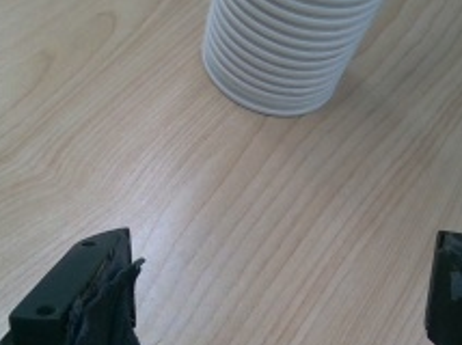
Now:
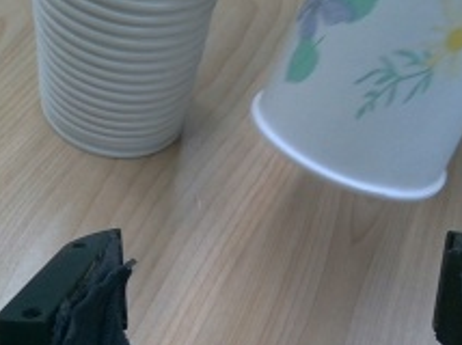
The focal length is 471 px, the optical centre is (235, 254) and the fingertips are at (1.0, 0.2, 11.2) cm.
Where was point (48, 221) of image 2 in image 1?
[200, 165]
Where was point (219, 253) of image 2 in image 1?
[358, 220]
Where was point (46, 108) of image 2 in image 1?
[206, 61]
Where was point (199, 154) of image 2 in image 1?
[347, 121]
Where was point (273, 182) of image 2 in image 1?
[418, 158]
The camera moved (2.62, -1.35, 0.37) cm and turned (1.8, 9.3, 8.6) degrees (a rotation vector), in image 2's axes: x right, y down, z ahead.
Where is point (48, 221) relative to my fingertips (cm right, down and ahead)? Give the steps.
In image 1: (200, 165)
Lens distortion: small
Corrected for the turn = (200, 165) rotated by (-1.8, -9.3, -8.6) degrees = (110, 190)
Shift in x = 110 - 48 = 62 px
Pixels from centre = 110 - 235 = -125 px
Depth = (focal length × move right - pixels from centre × move ahead) / shift = (471 × 2.62 - (-125) × 0.37) / 62 = (1234.02 - (-46.25)) / 62 = 1280.27 / 62 = 20.6 cm
Right of the camera = (x - centre x) × depth / focal length = (48 - 235) × 20.6 / 471 = -8.2 cm
Down from the camera = (y - centre y) × depth / focal length = (221 - 254) × 20.6 / 471 = -1.4 cm
From the fingertips = (right, down, depth) - fingertips = (-8.2, -1.4, 20.6) - (1.0, 0.2, 11.2) = (-9.2, -1.6, 9.4) cm
Would closing now pinch that exact spot? no
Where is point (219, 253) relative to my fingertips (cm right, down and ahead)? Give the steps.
In image 1: (358, 220)
Lens distortion: small
Corrected for the turn = (358, 220) rotated by (-1.8, -9.3, -8.6) degrees = (274, 224)
Shift in x = 274 - 219 = 55 px
Pixels from centre = 274 - 235 = 39 px
Depth = (focal length × move right - pixels from centre × move ahead) / shift = (471 × 2.62 - 39 × 0.37) / 55 = (1234.02 - 14.43) / 55 = 1219.59 / 55 = 22.2 cm
Right of the camera = (x - centre x) × depth / focal length = (219 - 235) × 22.2 / 471 = -0.8 cm
Down from the camera = (y - centre y) × depth / focal length = (253 - 254) × 22.2 / 471 = 0.0 cm
From the fingertips = (right, down, depth) - fingertips = (-0.8, 0.0, 22.2) - (1.0, 0.2, 11.2) = (-1.8, -0.2, 11.0) cm
Would closing now pinch that exact spot? no
